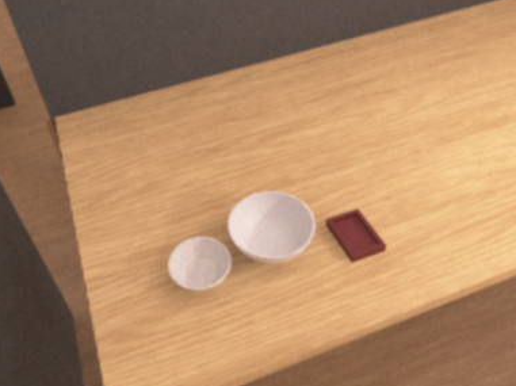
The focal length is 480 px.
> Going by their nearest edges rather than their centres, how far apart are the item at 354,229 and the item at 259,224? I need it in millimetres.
41mm
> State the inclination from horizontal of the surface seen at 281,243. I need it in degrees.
1°
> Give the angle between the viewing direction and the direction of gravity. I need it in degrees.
43°
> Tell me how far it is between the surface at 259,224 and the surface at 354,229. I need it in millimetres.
164mm
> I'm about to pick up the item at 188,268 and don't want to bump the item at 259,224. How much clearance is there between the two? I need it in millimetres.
15mm
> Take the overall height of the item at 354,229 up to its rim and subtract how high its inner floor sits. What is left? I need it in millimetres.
8mm
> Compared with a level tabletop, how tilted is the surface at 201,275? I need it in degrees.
0°
